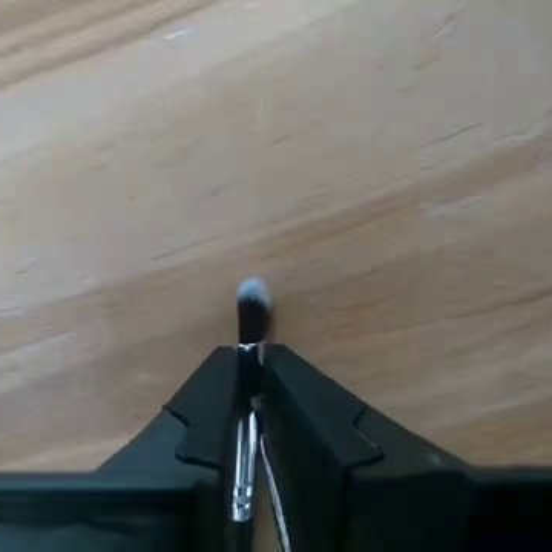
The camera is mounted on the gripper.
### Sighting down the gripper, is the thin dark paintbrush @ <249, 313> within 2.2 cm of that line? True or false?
True

